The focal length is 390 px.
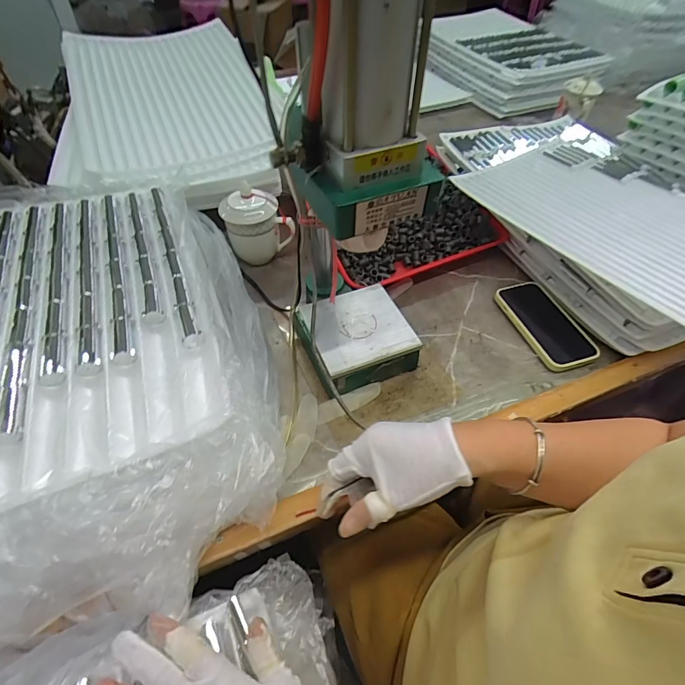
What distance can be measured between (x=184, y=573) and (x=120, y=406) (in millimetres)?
145

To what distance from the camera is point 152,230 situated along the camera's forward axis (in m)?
0.482

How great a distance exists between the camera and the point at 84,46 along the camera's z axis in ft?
2.497

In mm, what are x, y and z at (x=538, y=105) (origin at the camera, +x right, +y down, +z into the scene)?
(514, -621, 1017)

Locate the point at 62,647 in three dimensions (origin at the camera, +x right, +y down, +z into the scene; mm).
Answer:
(-203, 221, 281)

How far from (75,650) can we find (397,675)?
28.6cm

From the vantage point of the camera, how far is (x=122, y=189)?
1.733ft

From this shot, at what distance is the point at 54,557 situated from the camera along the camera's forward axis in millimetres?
253

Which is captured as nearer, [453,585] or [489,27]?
[453,585]

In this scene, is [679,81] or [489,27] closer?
[679,81]

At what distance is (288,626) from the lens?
320 millimetres

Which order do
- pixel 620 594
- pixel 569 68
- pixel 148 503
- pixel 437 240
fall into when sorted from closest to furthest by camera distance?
pixel 620 594, pixel 148 503, pixel 437 240, pixel 569 68

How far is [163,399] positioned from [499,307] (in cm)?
46.9

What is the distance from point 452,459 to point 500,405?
21.6 centimetres

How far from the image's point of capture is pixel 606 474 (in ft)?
1.010

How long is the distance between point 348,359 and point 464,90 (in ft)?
3.176

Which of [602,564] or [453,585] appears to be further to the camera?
[453,585]

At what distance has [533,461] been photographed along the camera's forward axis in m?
0.306

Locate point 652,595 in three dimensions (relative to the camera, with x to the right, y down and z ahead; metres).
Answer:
(0.132, 0.108, 0.165)

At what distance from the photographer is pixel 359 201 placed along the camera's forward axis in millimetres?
293

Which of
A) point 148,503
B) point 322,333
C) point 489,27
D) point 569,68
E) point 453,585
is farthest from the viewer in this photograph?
point 489,27

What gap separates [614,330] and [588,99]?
70.1 cm

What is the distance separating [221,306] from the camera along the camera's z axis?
0.462 meters
